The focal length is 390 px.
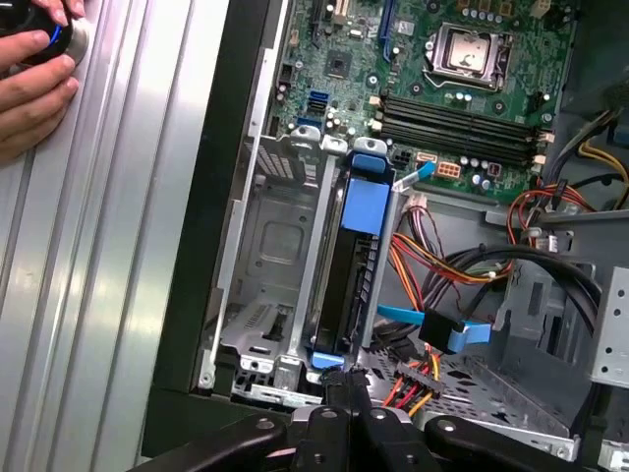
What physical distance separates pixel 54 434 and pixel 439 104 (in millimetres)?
476

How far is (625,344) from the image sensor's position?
7.94 inches

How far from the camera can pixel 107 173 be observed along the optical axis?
367 millimetres

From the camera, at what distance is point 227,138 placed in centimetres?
18.9

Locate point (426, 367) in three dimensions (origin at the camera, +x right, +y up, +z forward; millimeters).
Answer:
(59, -67, 205)

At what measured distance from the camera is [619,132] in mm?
356

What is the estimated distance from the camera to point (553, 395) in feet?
0.920

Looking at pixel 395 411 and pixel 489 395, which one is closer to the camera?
pixel 395 411

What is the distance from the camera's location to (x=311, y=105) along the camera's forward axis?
1.124 ft

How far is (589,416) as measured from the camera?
21.9cm

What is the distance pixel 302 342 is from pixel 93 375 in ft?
0.879

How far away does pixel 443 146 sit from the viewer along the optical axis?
343 millimetres

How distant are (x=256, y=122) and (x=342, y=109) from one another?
0.567ft

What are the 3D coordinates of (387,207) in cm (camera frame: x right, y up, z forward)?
(4.1, 1.8, 21.6)

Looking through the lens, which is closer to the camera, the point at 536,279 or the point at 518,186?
the point at 536,279

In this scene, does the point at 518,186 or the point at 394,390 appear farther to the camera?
the point at 518,186

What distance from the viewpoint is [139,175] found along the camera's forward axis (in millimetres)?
367

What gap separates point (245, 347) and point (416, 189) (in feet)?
0.734

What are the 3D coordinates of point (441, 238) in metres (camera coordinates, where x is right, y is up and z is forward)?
(0.119, 0.002, 0.362)

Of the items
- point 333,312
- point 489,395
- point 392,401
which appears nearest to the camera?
point 392,401

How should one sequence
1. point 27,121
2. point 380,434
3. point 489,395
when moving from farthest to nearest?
point 27,121 > point 489,395 > point 380,434

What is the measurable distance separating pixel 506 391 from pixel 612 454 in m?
0.080

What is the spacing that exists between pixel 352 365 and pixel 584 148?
0.273 meters
